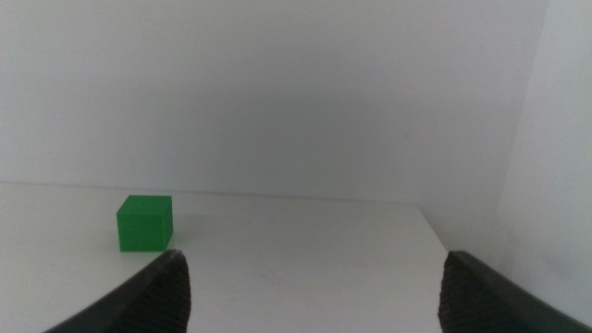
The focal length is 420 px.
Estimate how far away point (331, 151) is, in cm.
64.4
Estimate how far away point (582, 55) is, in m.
0.501
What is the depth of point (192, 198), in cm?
61.5
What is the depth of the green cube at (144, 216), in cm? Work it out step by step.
Actual size ≈ 6.7 cm
Opposite edges: (144, 195), (144, 251)
Apparent size = 251 − 195 = 56 px
Distance from the camera = focal length × actual size / apparent size = 420 × 6.7 / 56 = 50.2 cm
